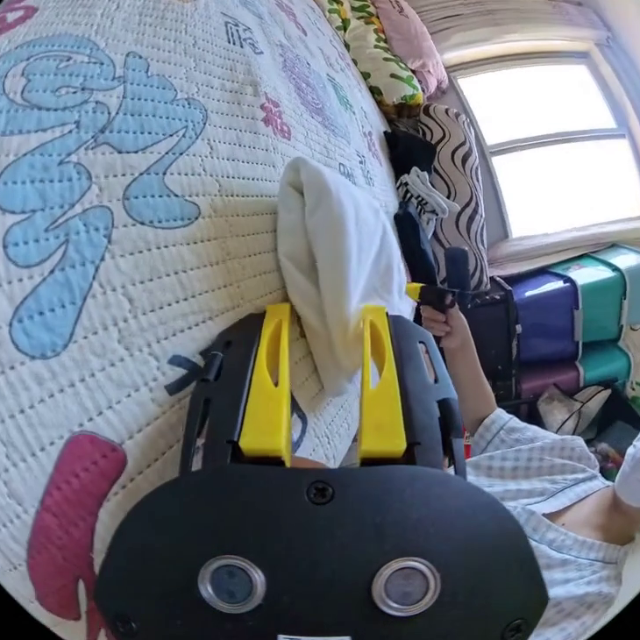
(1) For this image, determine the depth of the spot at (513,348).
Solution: About 0.97 m
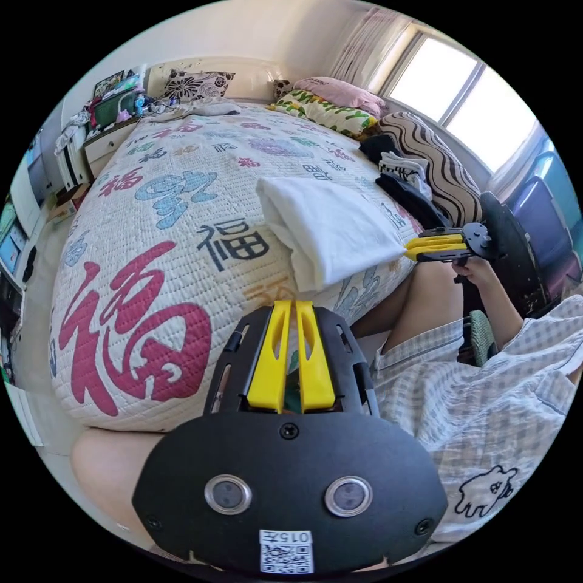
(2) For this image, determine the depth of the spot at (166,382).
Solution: About 0.12 m
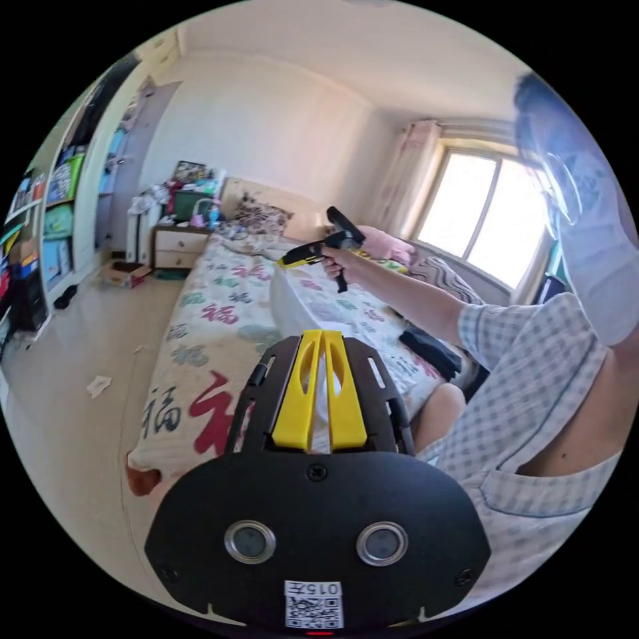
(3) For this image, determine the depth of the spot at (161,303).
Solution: About 1.19 m
